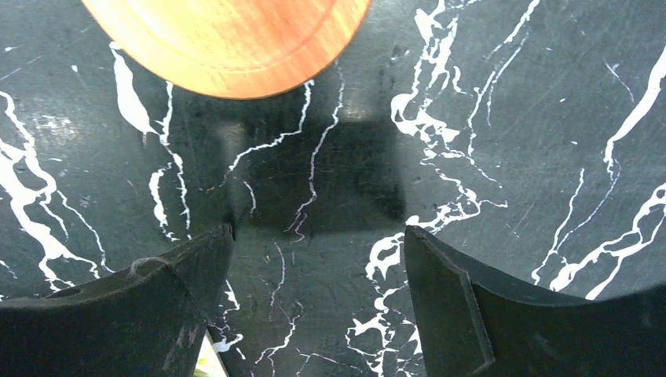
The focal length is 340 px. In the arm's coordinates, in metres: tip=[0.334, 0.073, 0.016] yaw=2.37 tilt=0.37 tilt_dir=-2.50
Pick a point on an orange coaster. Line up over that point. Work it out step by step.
Orange coaster: pixel (234, 49)
Spot straight below the gripper: (315, 224)
Offset right in the image ≈ -0.024 m
Offset up in the image ≈ 0.075 m
Image right, in the arm's axes = (cos(yaw), sin(yaw)) = (cos(2.37), sin(2.37)) = (-0.717, 0.697)
Image up, in the arm's axes = (-sin(yaw), cos(yaw)) = (-0.697, -0.717)
Move = offset right * image right + offset up * image up = -0.024 * (-0.717, 0.697) + 0.075 * (-0.697, -0.717) = (-0.035, -0.071) m
Target = tip + move = (0.334, 0.073) + (-0.035, -0.071) = (0.299, 0.002) m
Length of the move = sqrt((-0.035)^2 + (-0.071)^2) = 0.079 m
Lined up before moving (within 0.02 m)? 0.079 >= 0.02, so no
